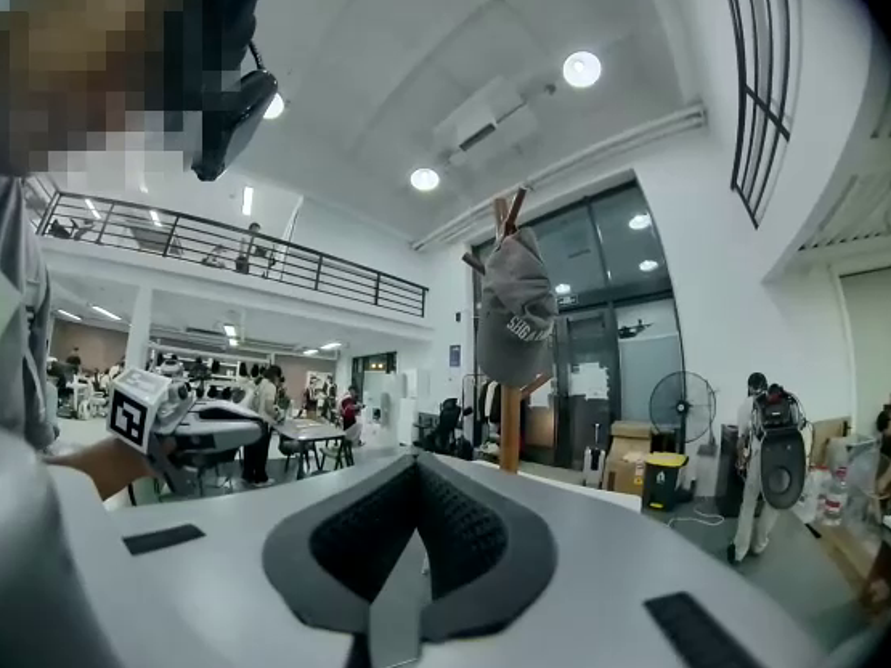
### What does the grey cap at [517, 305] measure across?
I'd estimate 11.0 cm.

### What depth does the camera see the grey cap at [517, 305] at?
Approximately 31.7 cm.

